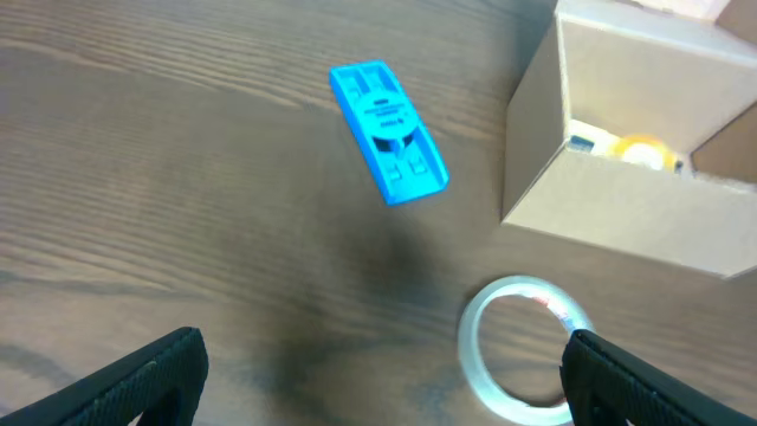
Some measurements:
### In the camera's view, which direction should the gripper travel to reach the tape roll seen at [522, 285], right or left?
right

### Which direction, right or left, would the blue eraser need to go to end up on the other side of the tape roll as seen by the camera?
right

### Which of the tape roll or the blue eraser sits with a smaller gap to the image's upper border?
the blue eraser

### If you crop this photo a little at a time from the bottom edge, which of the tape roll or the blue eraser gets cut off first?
the tape roll

